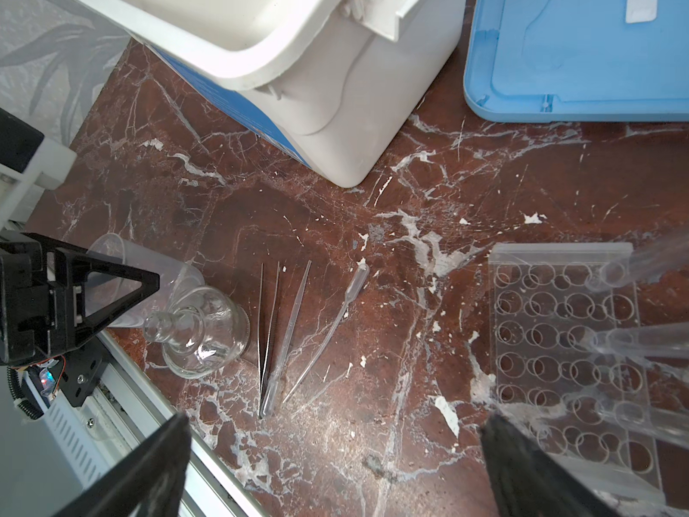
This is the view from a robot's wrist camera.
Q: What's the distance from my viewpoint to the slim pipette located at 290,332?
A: 11.0 in.
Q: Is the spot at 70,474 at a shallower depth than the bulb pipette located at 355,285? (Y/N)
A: N.
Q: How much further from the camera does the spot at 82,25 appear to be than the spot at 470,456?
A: 11.5 in.
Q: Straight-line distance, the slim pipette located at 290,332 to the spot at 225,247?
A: 5.1 in.
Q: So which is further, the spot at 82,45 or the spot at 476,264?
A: The spot at 82,45.
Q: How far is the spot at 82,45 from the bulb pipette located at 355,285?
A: 26.5 in.
